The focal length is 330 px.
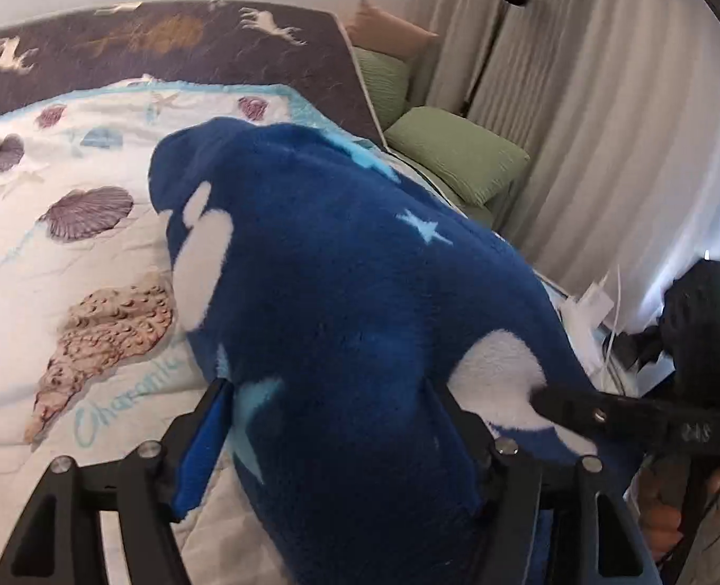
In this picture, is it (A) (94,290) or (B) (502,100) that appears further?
(B) (502,100)

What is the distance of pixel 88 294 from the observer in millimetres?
167

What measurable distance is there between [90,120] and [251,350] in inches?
30.19

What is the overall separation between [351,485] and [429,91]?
1631 millimetres

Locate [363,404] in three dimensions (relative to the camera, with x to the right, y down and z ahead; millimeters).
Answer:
(1, 35, 99)

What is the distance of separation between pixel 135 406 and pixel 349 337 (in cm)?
12.8

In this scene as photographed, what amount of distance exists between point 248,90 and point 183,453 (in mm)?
969

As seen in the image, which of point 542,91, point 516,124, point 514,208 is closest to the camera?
point 542,91

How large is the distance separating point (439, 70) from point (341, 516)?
64.70 inches

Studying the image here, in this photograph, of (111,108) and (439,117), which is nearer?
(111,108)

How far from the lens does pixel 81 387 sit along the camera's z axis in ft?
0.414

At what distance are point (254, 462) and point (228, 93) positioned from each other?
36.36 inches

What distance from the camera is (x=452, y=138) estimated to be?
1.062m

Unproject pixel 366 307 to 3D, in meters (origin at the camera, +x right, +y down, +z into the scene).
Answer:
(0.002, 0.005, 0.114)

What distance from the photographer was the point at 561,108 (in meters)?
0.897

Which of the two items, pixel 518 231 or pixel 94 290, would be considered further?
pixel 518 231

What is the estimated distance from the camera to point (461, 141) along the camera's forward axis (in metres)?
1.043

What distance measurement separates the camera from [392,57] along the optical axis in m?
1.179

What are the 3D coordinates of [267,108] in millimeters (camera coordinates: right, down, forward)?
(-243, -513, 780)

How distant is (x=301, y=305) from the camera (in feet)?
0.375

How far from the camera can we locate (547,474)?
0.067 metres

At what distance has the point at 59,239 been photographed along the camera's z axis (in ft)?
0.613

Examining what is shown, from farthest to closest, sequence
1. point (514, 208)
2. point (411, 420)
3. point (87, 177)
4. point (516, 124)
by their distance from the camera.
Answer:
point (514, 208) > point (516, 124) > point (87, 177) > point (411, 420)
